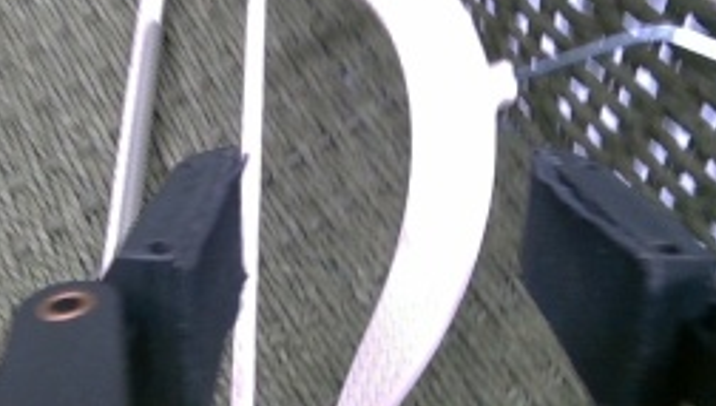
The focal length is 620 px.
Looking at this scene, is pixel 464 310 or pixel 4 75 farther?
pixel 4 75

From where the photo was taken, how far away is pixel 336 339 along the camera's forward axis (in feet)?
0.641

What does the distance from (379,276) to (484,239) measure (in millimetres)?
37

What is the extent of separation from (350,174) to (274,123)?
0.034 m

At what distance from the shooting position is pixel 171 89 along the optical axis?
224 mm

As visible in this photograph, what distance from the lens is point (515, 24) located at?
191 mm

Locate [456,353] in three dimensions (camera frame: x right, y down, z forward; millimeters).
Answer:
(30, 46, 195)

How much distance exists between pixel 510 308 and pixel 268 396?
0.262ft

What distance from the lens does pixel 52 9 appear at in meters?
0.235

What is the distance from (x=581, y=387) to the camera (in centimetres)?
19.2

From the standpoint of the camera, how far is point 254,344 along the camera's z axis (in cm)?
19.4

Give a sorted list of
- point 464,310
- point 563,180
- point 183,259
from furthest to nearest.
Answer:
point 464,310, point 563,180, point 183,259

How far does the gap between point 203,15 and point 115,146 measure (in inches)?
2.49

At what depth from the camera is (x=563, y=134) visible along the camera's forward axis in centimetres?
21.0

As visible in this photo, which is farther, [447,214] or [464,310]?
[464,310]

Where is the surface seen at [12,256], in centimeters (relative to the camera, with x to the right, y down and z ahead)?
(-11.6, 1.8, 20.0)

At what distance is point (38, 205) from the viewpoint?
0.207 meters

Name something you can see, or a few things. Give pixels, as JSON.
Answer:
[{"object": "pale cream plastic hanger", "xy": [427, 171]}]
